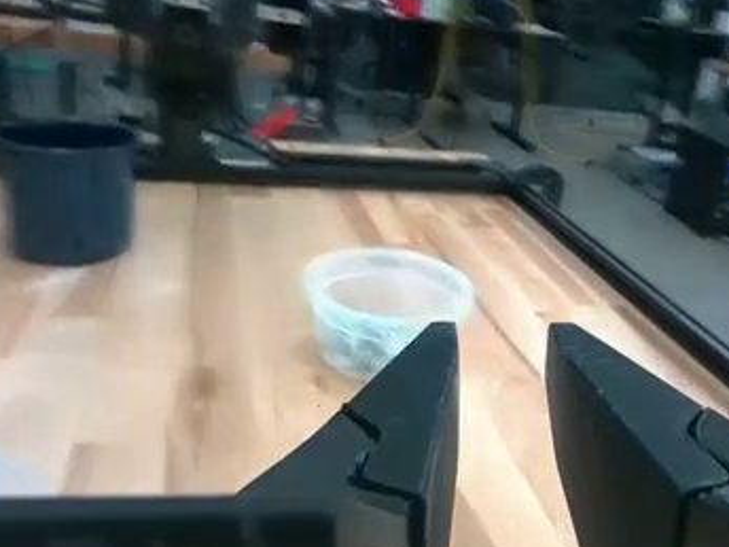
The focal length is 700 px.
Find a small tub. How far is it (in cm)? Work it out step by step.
Pixel: (382, 291)
Endpoints: (316, 334), (436, 261)
Apparent span = √((436 - 316)² + (334 - 261)²) = 140 px
Physical span ≈ 9.4 cm
Distance = focal length × physical span / apparent span = 700 × 9.4 / 140 = 47.0 cm
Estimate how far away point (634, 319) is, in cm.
56.3
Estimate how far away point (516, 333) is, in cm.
51.0
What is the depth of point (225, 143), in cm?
70.1
